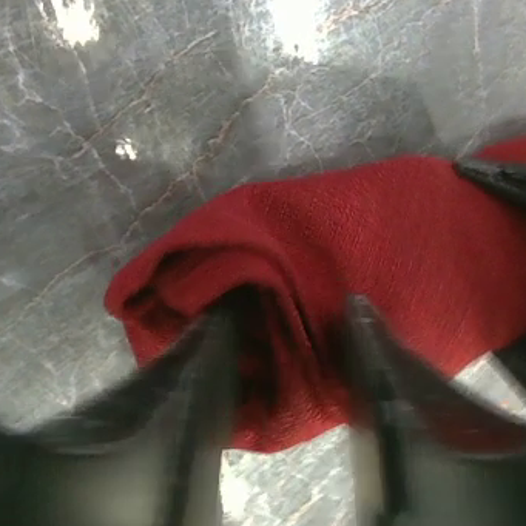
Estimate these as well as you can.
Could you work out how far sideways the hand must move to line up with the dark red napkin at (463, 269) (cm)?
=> 4.9 centimetres to the right
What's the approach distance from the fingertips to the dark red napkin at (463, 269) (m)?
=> about 0.021 metres
